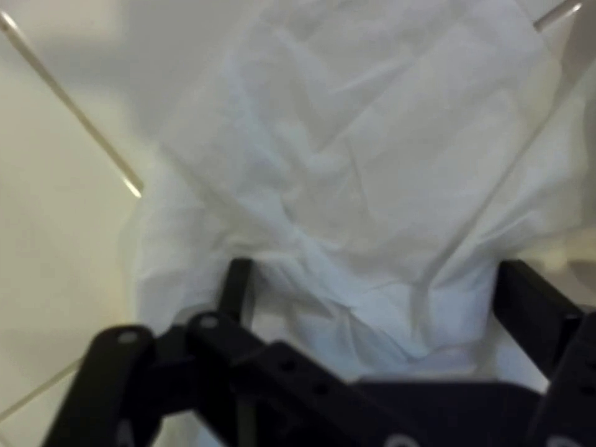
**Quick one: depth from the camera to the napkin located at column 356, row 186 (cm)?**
Around 14.7 centimeters.

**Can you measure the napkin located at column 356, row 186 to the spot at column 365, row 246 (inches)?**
Best guess: 0.8 inches.

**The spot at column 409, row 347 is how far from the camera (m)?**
About 0.158 meters from the camera.

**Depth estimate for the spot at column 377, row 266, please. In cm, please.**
Estimated at 15.4 centimeters.

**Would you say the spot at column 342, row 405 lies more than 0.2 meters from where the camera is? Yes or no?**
no

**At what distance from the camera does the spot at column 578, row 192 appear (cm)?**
Maybe 14.7 centimeters.

